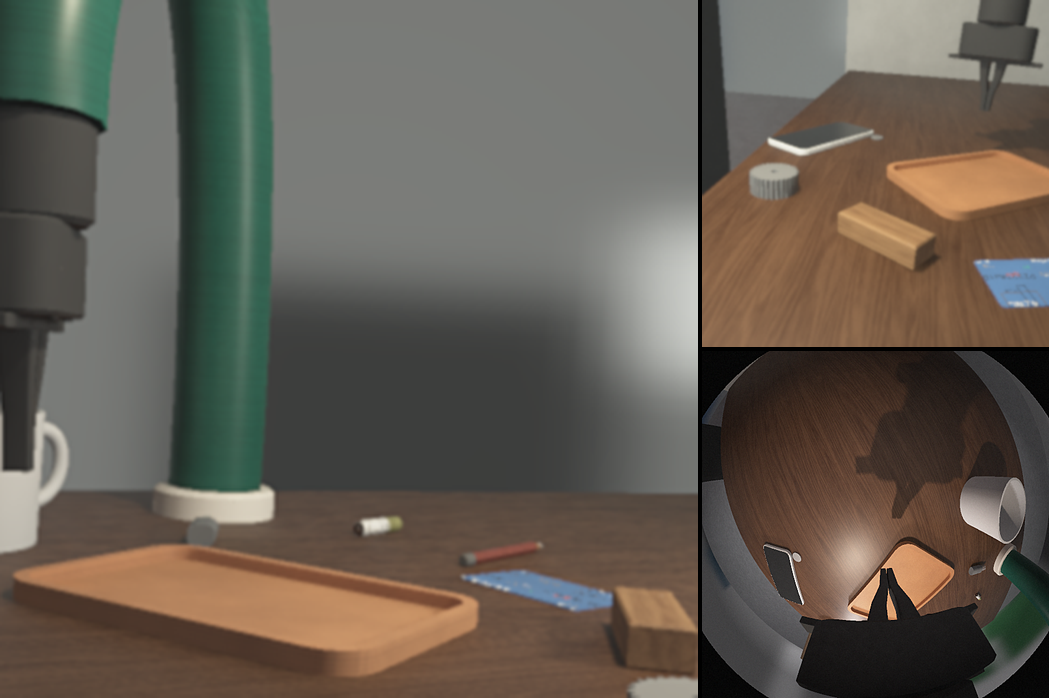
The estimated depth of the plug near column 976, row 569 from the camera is 192mm.
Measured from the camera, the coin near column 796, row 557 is 190mm away.
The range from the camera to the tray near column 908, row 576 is 200mm.
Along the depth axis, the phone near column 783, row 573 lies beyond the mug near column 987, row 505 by 89mm.
